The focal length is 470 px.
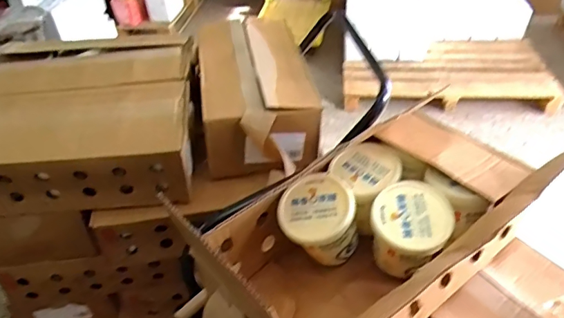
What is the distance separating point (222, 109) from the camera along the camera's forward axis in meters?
0.984

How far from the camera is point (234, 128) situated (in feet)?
3.150

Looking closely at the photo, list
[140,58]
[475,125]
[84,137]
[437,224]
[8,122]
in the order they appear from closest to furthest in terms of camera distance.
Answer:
[437,224], [8,122], [84,137], [140,58], [475,125]

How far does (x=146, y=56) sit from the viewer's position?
1.112 meters

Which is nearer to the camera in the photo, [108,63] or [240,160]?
[240,160]

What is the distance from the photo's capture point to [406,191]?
0.722m

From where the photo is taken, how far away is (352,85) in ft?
8.038

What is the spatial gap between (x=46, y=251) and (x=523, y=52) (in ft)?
8.172

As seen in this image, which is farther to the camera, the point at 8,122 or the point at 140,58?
the point at 140,58

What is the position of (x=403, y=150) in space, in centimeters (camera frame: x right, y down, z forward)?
(19.8, -1.4, 76.9)

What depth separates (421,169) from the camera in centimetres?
77.1

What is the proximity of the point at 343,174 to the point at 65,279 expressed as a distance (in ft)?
2.366

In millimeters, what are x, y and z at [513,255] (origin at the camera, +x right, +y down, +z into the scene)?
(392, 163, 797)

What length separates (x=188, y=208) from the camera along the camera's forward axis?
967mm

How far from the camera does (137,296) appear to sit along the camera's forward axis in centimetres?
117.1

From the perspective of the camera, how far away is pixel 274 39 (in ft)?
3.988

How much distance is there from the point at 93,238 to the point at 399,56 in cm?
196.6

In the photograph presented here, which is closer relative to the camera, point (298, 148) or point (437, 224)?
point (437, 224)

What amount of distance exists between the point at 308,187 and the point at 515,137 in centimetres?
181.0

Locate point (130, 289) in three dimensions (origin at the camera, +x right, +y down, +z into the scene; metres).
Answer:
(-0.367, 0.317, 1.144)

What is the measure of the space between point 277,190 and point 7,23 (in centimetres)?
177.3

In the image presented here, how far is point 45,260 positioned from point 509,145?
1.979m

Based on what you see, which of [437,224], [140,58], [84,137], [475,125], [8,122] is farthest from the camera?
[475,125]
